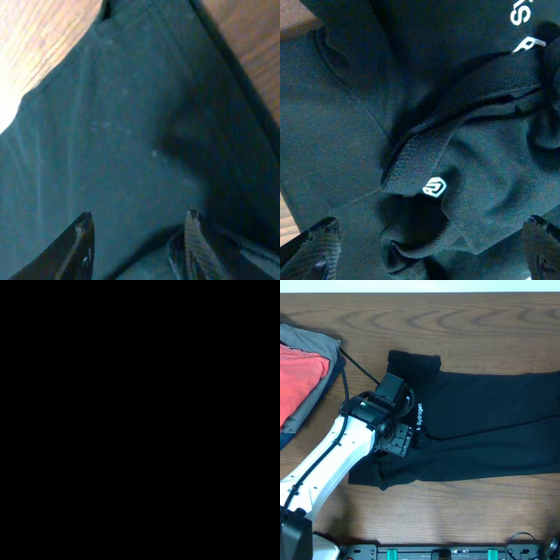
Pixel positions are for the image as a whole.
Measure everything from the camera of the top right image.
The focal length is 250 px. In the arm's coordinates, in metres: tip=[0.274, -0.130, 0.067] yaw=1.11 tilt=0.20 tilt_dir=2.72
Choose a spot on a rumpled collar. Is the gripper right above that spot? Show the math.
Rumpled collar: at (438, 152)
Where the gripper would land: (430, 180)
Error right in the picture ≈ 0.005 m
Error up in the picture ≈ 0.018 m
Picture right, in the arm's axes = (cos(yaw), sin(yaw)) = (cos(1.11), sin(1.11)) = (0.445, 0.896)
Picture up, in the arm's axes = (-sin(yaw), cos(yaw)) = (-0.896, 0.445)
Move = error right × picture right + error up × picture up = 0.005 × (0.445, 0.896) + 0.018 × (-0.896, 0.445) = (-0.014, 0.012) m
Goal = tip + move = (0.274, -0.130) + (-0.014, 0.012) = (0.260, -0.118) m
Distance to move = √((-0.014)² + 0.012²) = 0.018 m
Lined up (within 0.02 m)? 0.018 < 0.02, so yes
